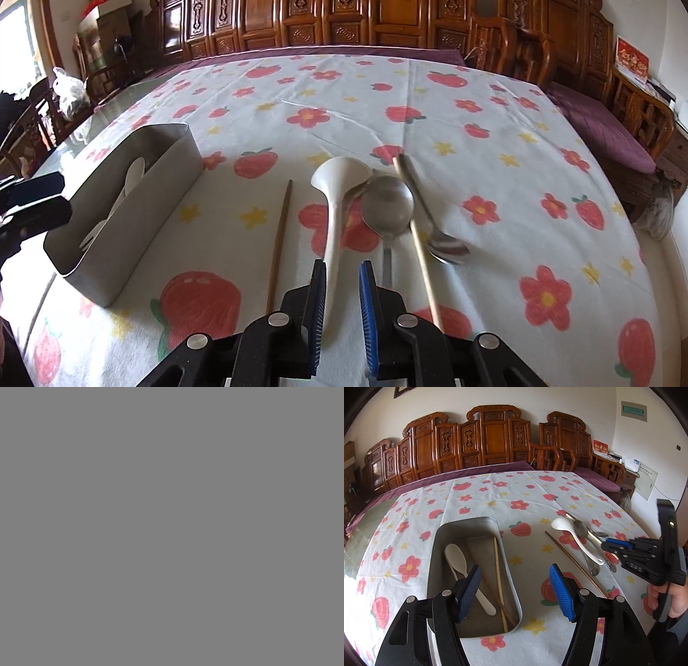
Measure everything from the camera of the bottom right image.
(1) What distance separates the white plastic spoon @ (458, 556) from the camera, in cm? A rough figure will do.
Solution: 23 cm
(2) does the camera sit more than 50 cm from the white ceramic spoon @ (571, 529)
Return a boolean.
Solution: false
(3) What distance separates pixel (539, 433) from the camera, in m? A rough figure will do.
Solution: 1.05 m
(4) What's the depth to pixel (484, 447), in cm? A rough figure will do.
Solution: 101 cm
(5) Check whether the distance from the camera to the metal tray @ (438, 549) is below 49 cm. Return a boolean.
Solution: true
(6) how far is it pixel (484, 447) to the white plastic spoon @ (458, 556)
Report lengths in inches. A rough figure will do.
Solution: 46 in
